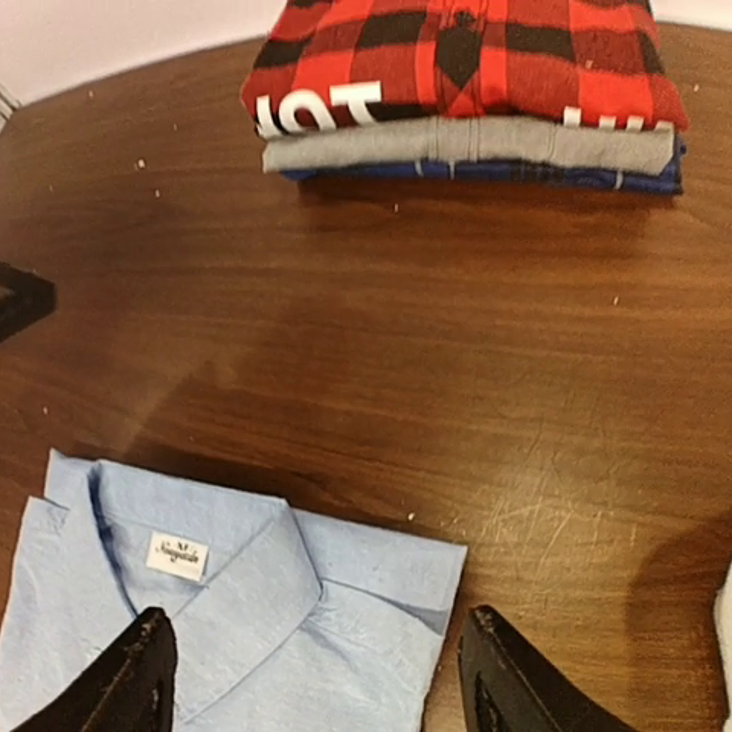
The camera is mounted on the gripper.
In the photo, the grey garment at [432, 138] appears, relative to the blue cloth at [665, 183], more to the left.
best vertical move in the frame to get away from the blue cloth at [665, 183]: down
